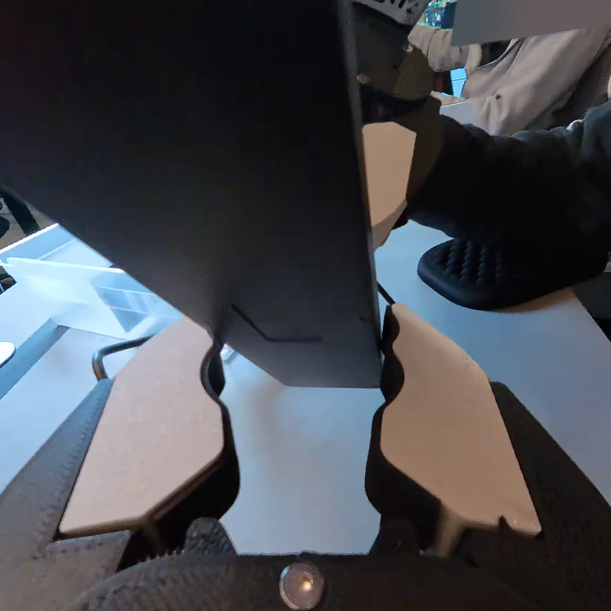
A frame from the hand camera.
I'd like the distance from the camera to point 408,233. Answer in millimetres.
528
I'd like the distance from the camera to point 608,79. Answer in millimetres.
812
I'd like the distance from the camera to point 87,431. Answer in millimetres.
75
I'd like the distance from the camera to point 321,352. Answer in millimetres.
112
